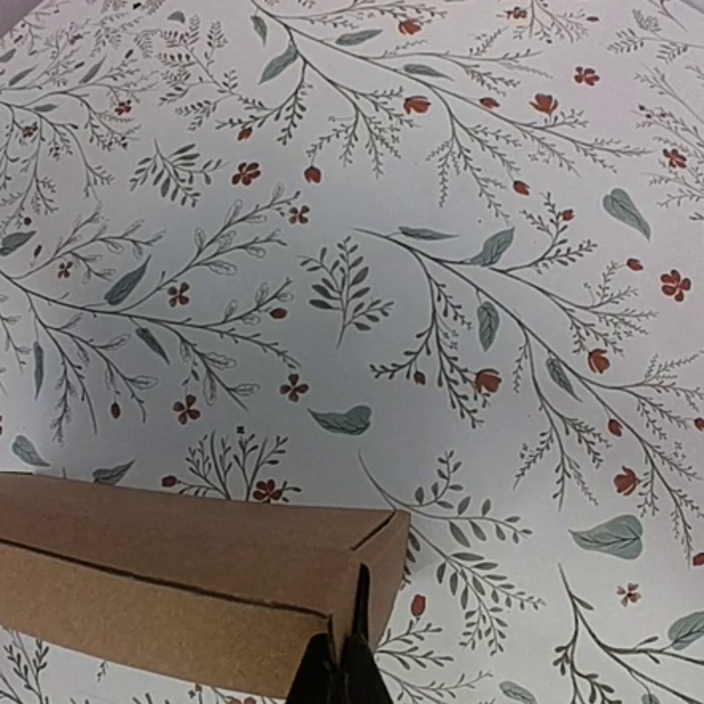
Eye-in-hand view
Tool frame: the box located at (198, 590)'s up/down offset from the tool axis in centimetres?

Up 1.4 cm.

